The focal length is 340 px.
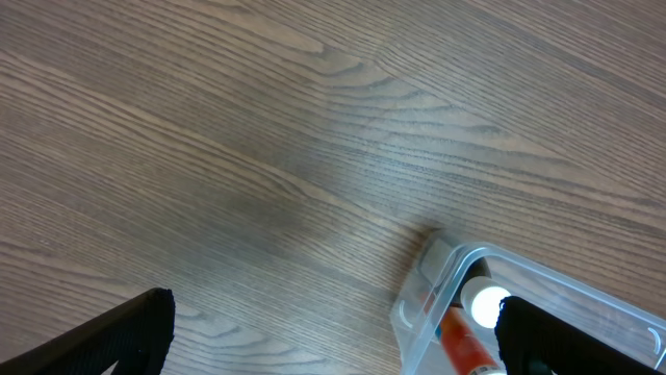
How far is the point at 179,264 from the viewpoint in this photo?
325 mm

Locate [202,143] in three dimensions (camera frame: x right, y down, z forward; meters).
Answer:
(-0.123, -0.042, 0.313)

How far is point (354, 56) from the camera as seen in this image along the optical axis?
1.020ft

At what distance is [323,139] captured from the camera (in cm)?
31.8

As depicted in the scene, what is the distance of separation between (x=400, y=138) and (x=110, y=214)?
0.283 m

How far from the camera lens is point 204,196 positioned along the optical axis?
31.9cm

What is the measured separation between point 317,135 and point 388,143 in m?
0.067

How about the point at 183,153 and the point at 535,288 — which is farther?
the point at 535,288

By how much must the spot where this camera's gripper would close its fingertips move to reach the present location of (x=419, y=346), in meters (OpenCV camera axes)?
(0.073, 0.100, 0.190)

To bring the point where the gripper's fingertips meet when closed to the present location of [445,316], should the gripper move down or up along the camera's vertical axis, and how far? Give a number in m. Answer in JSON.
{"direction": "down", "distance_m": 0.077}

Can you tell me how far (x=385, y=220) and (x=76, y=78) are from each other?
0.312 m

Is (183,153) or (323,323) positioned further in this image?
(323,323)

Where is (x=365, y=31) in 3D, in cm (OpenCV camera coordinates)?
(2.8, -14.4, 30.9)

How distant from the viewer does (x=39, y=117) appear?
11.93 inches

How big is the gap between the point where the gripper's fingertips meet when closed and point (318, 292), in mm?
251

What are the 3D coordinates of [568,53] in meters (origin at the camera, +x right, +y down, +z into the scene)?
(0.224, -0.130, 0.321)

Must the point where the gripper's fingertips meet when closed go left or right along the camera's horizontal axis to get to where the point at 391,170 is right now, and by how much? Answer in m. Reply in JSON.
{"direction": "right", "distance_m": 0.055}

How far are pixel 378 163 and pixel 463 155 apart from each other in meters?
0.084

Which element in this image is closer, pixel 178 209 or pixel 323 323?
pixel 178 209

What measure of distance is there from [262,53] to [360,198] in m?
0.161

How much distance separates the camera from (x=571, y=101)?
1.071ft

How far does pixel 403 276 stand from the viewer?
1.110 ft

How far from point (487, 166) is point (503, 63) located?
9.8cm

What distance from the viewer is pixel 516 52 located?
0.318 metres

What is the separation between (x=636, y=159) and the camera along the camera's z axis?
0.337 metres
